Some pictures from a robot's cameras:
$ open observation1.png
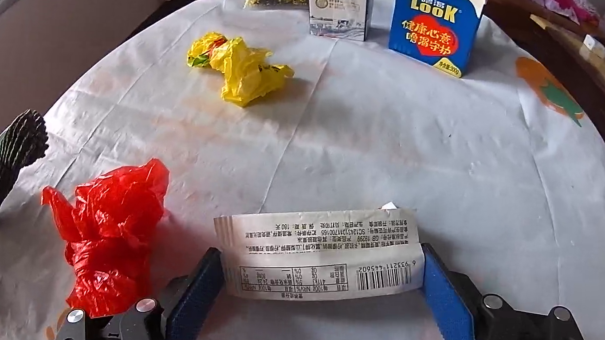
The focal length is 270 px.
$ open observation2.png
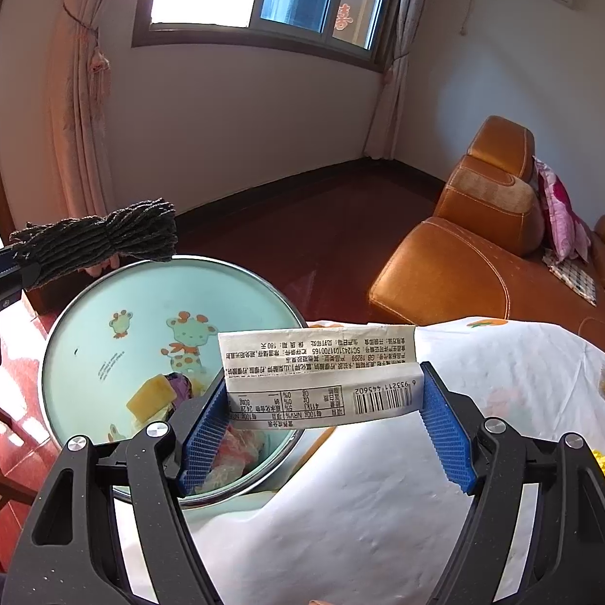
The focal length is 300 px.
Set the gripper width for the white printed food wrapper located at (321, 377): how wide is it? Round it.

3 cm

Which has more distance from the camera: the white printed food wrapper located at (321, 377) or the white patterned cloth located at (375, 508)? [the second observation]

The white patterned cloth

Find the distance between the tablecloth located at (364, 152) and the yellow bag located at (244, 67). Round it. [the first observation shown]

9 cm

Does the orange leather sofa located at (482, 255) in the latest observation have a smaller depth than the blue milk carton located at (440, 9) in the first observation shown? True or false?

False

